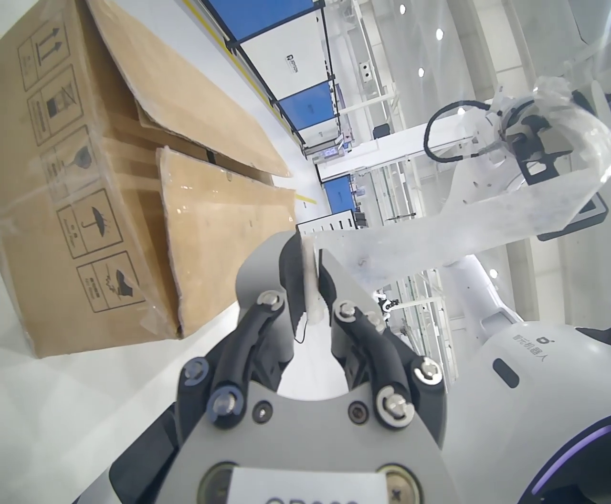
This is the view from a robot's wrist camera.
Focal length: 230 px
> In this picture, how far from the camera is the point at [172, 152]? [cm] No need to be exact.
14 cm.
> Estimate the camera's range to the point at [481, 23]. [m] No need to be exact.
4.28 m.
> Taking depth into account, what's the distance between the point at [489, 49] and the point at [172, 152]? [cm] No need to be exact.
723 cm.
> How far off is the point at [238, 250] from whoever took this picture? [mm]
224 mm.
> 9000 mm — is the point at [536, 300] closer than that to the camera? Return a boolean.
True
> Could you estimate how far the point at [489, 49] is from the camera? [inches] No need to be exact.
174 in.
